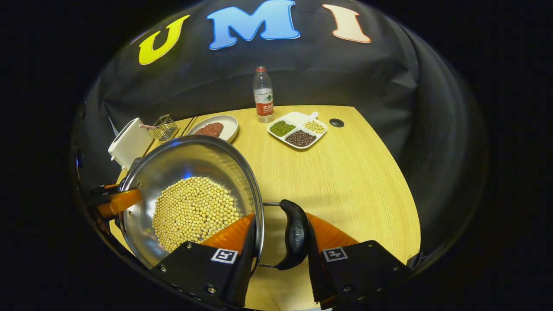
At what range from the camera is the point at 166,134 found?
17.62 inches

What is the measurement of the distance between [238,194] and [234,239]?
0.11m

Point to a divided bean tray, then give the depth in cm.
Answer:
(297,116), 46.3 cm

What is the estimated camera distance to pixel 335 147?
36.5cm

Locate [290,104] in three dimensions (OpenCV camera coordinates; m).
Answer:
(0.058, -0.266, 0.552)

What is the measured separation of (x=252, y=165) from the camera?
35.5cm

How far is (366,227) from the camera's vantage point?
20.5 centimetres

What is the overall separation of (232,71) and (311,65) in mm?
305

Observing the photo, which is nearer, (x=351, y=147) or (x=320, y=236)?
(x=320, y=236)

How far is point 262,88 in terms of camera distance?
1.233ft

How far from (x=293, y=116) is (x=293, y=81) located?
17.6 centimetres

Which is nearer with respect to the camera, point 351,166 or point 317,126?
point 351,166

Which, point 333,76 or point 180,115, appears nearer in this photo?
point 333,76

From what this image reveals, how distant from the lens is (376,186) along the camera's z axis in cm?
26.6

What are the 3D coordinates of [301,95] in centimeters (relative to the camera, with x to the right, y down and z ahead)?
(10.3, -29.9, 51.7)

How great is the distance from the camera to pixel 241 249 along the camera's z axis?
69mm

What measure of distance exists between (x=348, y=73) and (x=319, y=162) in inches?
17.47

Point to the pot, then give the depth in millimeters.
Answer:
(185,160), 213 millimeters

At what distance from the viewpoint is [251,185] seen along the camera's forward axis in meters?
0.13
